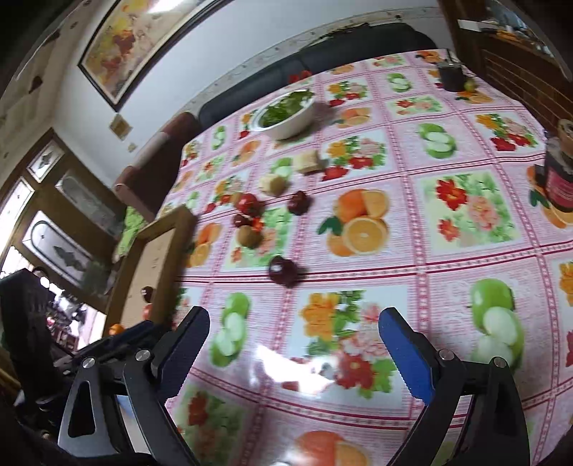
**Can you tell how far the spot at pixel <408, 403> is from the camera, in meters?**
0.105 m

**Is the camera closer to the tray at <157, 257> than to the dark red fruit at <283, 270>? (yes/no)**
no

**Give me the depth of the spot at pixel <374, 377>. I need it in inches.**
5.1 in

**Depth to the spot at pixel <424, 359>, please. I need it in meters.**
0.063 m

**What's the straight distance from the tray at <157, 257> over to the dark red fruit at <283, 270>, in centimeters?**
32.6 cm

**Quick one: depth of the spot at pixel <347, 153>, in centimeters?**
28.9 cm

